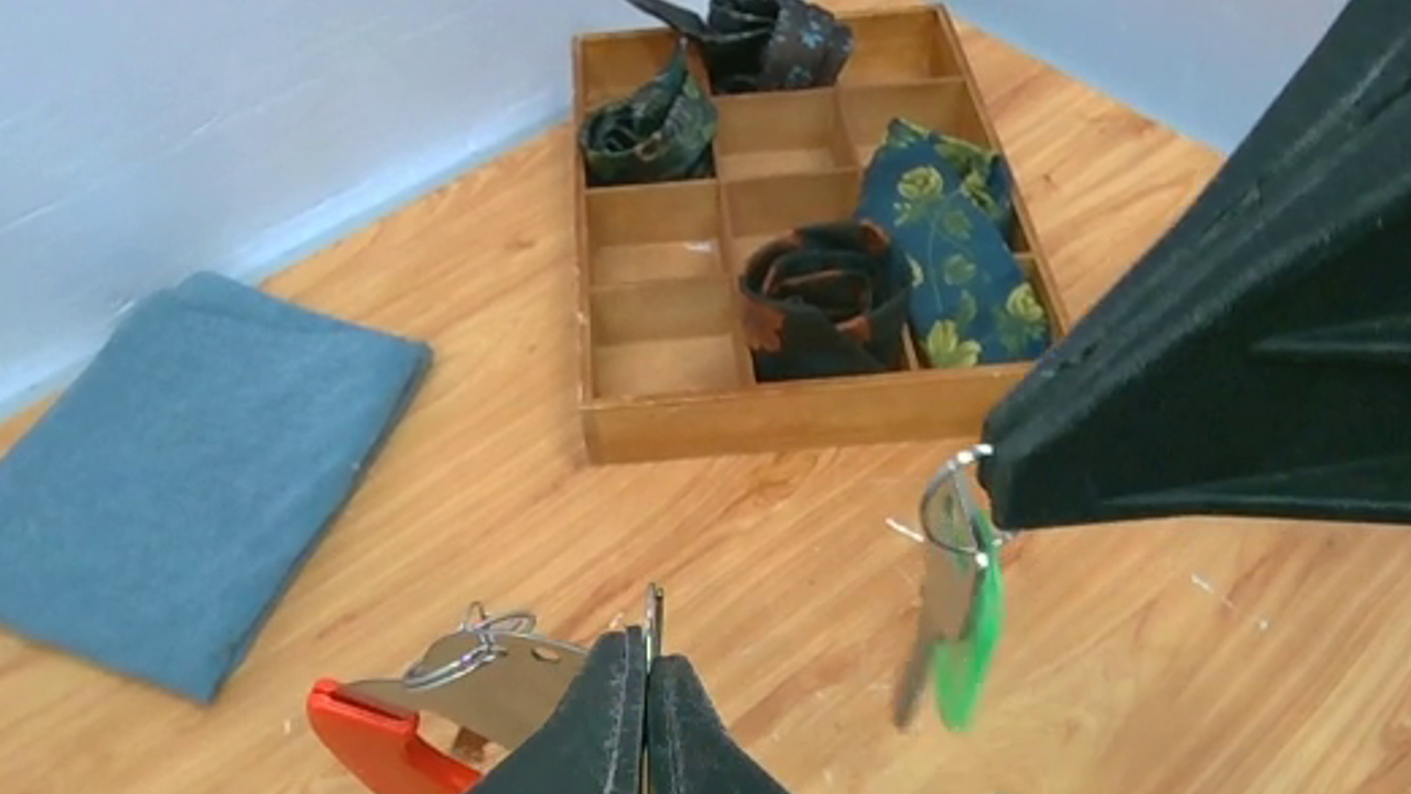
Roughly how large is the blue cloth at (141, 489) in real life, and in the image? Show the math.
Real span: about 23.7 cm
Endpoints: (42, 641), (269, 297)
Span in the image = sqrt((269 - 42)^2 + (641 - 297)^2) = 412 px
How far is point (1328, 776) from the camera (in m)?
0.46
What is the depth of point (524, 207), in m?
0.71
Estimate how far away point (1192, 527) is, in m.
0.53
